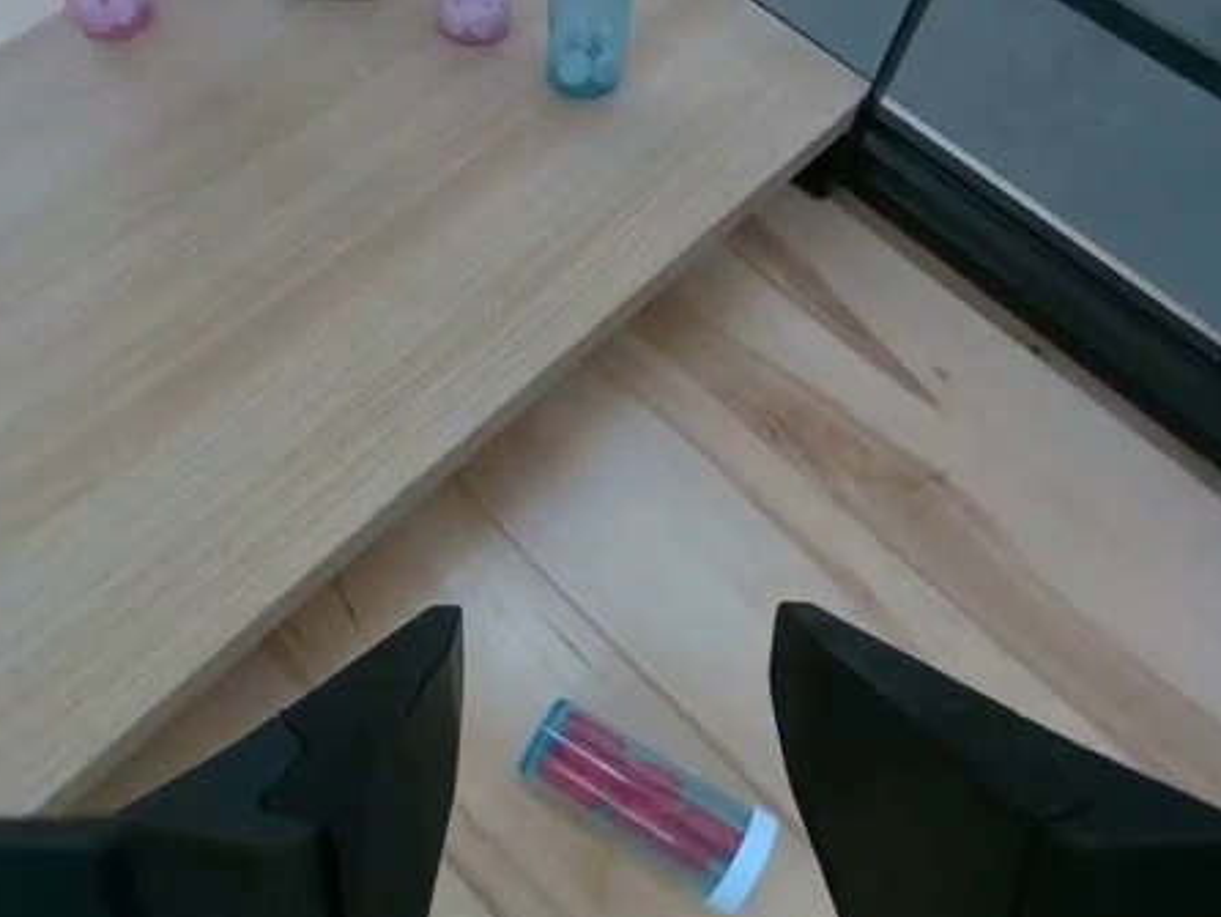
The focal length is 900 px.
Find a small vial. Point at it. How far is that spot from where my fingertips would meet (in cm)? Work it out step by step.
Where the fingertips would meet: at (625, 642), depth ≈ 10.9 cm
Small vial: at (685, 825), depth ≈ 21.9 cm
Ahead = object depth - fingertip depth = 21.9 - 10.9 = 11.0 cm
Right of the fingertips ≈ 2.5 cm
Down from the fingertips ≈ 6.4 cm
Total distance = sqrt(ahead^2 + right^2 + down^2) = sqrt(11.0^2 + 2.5^2 + 6.4^2) = 13.0 cm
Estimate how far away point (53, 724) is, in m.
0.197
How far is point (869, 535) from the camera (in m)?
0.265
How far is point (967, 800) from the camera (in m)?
0.065
